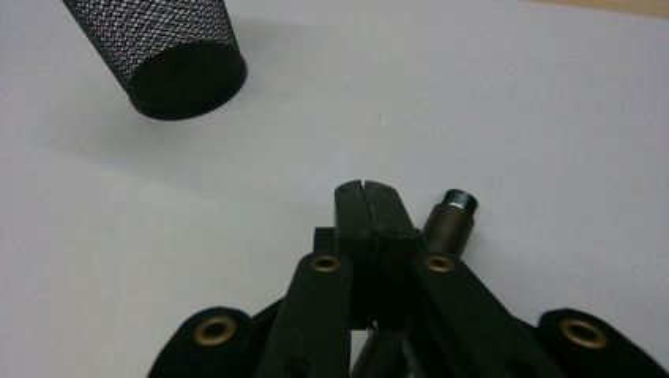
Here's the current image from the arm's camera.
(1) What's the depth to point 120,329? No need to be exact.
Solution: Close to 15 centimeters.
(2) Is it the case that point 27,347 lies farther from the camera than point 579,54?
Solution: no
(3) Distance of point 579,54 relative to point 198,24? No need to be exact.
Solution: Roughly 25 centimeters.
(4) What's the depth of point 163,271 in this frame? No need to be exact.
Solution: Around 16 centimeters.
